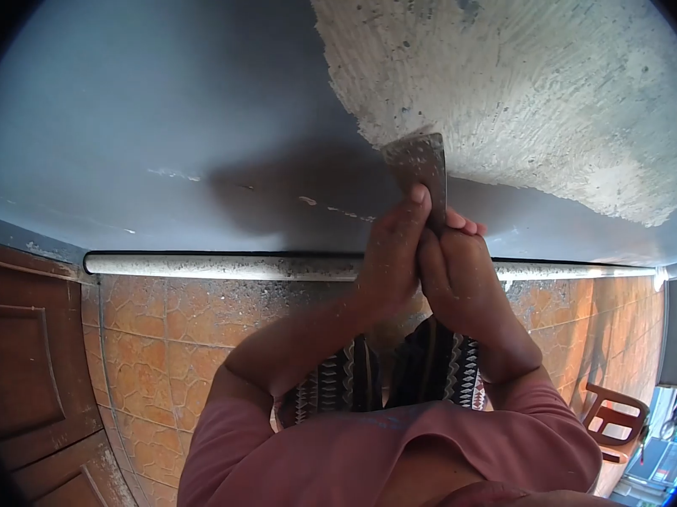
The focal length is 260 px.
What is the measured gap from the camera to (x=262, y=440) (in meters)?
0.182

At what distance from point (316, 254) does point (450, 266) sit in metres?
0.471

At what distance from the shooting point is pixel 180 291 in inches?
24.61

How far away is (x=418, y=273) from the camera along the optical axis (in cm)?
20.7

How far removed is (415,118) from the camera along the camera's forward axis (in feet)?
0.546

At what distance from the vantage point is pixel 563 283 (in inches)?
29.77

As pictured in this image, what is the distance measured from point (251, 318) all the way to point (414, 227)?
561 mm

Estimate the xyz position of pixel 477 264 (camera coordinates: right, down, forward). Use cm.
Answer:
(10.6, 0.8, 17.9)

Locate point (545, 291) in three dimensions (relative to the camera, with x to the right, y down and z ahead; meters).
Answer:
(0.774, 0.139, 0.741)

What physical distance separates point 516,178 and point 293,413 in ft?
1.360

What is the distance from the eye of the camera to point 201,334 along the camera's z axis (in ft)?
2.000

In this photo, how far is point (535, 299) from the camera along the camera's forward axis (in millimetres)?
733

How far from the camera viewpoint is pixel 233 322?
2.070 ft

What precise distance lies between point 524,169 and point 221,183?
0.326 metres

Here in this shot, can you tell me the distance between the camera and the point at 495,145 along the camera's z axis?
7.19 inches

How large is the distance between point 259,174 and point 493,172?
0.797 feet

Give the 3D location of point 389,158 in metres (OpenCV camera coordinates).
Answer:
(0.043, -0.081, 0.208)
